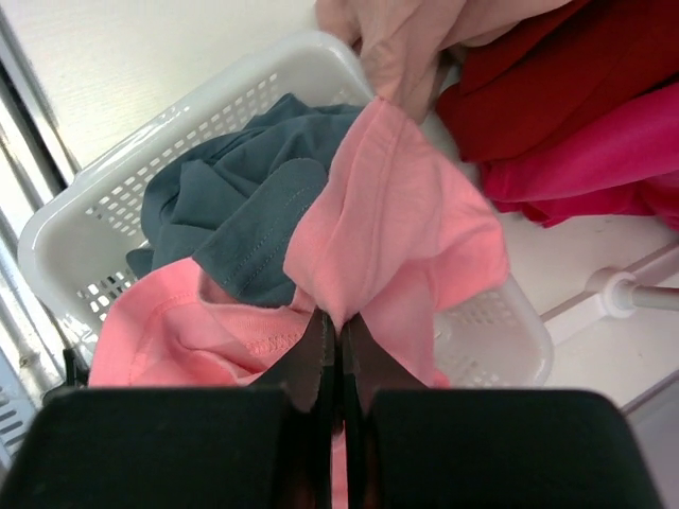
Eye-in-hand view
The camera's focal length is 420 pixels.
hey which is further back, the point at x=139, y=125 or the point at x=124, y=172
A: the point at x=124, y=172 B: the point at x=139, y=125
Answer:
B: the point at x=139, y=125
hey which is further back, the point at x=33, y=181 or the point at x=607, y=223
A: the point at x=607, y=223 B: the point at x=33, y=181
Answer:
A: the point at x=607, y=223
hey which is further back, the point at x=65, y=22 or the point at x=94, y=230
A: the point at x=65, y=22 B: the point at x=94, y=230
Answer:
A: the point at x=65, y=22
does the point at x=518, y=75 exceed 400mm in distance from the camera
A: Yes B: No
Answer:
B: No
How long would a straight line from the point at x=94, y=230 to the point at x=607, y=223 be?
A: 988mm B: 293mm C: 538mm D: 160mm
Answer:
C: 538mm
